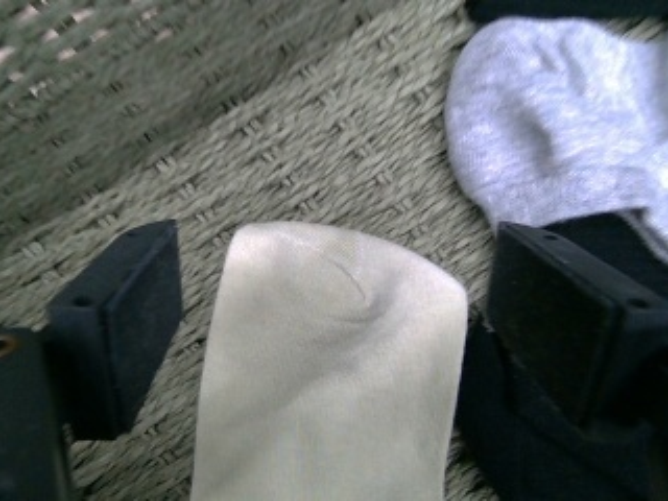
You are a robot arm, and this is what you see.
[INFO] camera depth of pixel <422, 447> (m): 0.134
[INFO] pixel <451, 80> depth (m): 0.143
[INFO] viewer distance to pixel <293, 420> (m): 0.132
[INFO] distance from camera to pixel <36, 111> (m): 0.137
